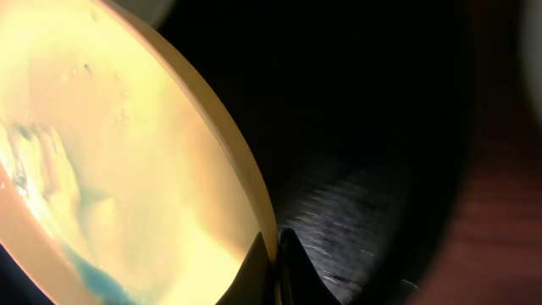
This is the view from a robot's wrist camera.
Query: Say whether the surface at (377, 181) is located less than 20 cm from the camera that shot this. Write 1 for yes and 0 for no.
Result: 1
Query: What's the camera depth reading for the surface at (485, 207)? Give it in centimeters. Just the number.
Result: 13.9
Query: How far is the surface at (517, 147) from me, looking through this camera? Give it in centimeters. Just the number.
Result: 13.4
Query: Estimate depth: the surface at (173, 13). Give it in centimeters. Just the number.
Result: 16.7
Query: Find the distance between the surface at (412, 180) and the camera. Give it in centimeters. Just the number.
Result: 14.5
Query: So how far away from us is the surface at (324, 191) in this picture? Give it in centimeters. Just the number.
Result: 15.5
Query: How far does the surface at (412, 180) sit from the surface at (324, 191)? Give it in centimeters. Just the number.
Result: 4.6
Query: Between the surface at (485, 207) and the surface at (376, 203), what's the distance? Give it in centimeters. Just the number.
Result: 5.3
